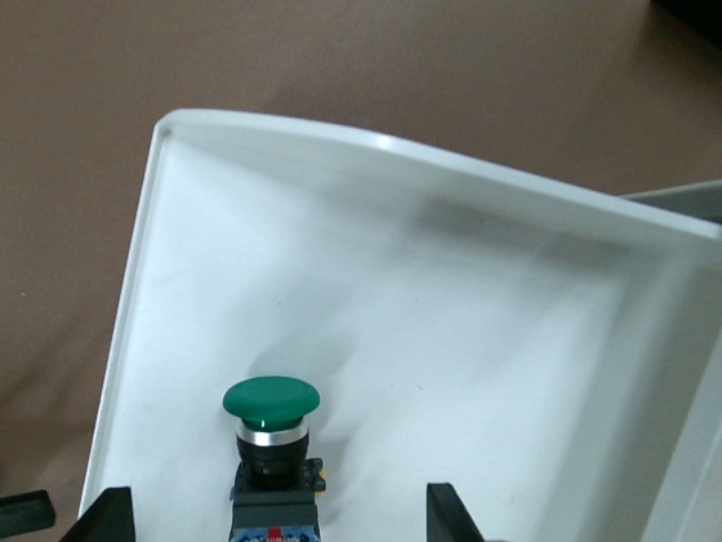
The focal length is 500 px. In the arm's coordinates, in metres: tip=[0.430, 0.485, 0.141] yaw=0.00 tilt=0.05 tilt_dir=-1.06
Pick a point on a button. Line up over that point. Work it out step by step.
Button: at (275, 498)
Where the gripper would land: (282, 450)
Error right in the image ≈ -0.004 m
Error up in the image ≈ -0.021 m
Image right, in the arm's axes = (cos(yaw), sin(yaw)) = (cos(0.00), sin(0.00)) = (1.000, 0.000)
Image up, in the arm's axes = (-sin(yaw), cos(yaw)) = (0.000, 1.000)
Move = error right · image right + error up · image up = -0.004 · (1.000, 0.000) + (-0.021) · (0.000, 1.000) = (-0.004, -0.021) m
Target = tip + move = (0.430, 0.485) + (-0.004, -0.021) = (0.426, 0.464) m
Distance to move = √((-0.004)² + (-0.021)²) = 0.021 m
Lined up before the move (within 0.02 m)? 0.021 ≥ 0.02, so no
